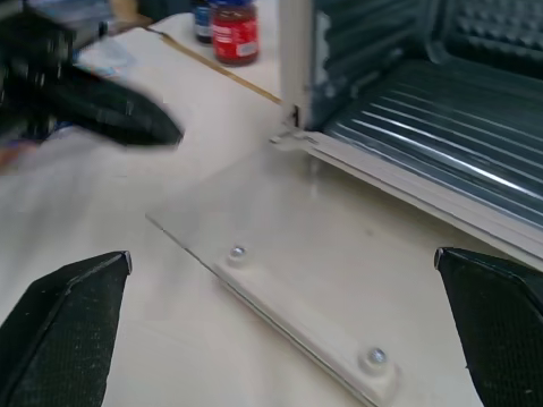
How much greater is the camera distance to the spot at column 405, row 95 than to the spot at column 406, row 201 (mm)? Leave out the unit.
87

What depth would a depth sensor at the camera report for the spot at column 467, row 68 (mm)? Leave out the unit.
432

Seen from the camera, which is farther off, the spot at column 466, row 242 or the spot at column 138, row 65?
spot at column 138, row 65

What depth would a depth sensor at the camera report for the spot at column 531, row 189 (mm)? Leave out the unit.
294

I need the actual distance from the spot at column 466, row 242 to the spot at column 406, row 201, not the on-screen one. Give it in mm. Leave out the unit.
47

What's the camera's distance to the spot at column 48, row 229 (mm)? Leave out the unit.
329

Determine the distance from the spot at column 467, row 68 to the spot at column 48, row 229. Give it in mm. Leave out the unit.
394

